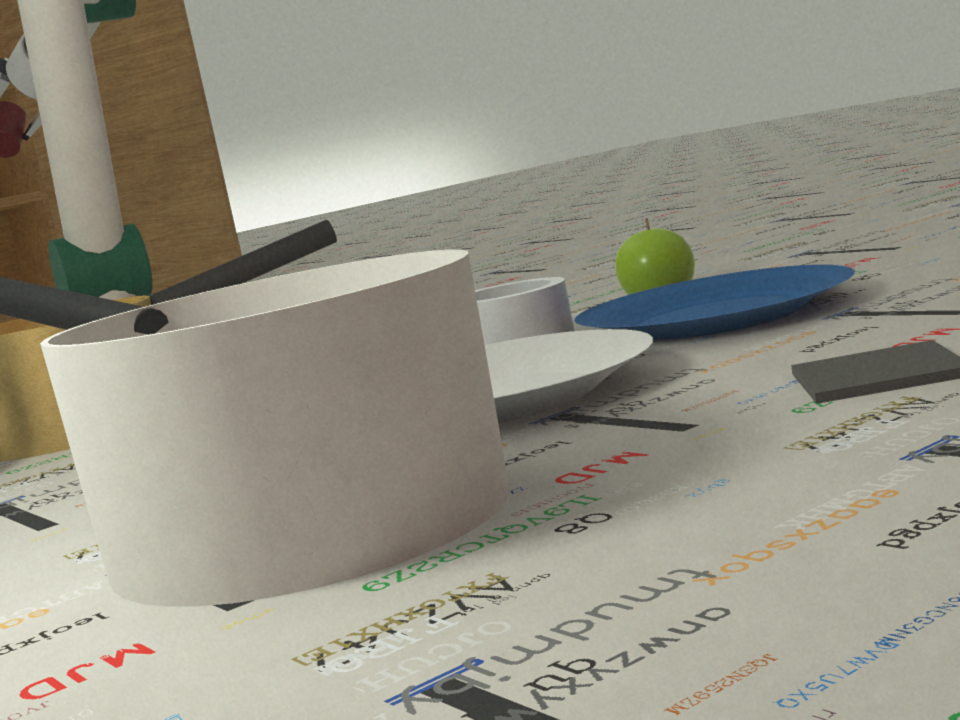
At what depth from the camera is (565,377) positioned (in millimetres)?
863

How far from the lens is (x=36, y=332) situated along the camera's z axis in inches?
38.67

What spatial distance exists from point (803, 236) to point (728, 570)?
99.7 cm

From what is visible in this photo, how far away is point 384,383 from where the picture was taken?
0.542 m

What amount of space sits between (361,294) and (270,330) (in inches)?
1.57

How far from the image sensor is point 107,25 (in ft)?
8.292

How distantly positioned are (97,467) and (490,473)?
0.561 ft

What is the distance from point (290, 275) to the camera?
712 millimetres

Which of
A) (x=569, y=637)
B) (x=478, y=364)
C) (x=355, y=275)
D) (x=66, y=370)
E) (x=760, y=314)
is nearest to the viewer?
(x=569, y=637)

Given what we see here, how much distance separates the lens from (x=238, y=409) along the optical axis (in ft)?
1.721

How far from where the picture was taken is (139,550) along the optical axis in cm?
55.7

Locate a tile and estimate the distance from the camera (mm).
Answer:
(877,371), 695 mm

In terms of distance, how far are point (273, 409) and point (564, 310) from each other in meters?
0.513

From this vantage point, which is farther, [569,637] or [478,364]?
[478,364]

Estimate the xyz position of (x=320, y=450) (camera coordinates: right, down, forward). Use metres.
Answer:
(-0.064, 0.037, 0.532)

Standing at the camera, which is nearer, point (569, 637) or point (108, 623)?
point (569, 637)

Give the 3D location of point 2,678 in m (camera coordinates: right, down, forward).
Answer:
(-0.184, 0.122, 0.507)

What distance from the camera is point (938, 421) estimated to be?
0.599 m
